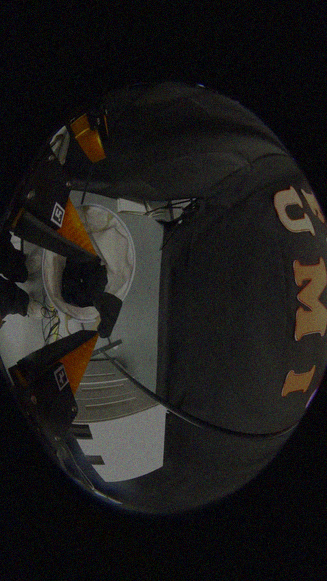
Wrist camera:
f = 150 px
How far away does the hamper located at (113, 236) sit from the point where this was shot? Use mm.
533 mm
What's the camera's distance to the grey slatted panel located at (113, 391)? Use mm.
484 mm
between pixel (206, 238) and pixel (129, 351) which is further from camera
pixel (129, 351)
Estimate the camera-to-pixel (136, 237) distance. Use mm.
1102 mm
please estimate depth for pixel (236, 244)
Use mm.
702 mm
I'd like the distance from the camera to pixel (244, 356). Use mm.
600 mm
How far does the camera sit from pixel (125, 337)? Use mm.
1052 mm
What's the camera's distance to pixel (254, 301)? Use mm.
594 mm
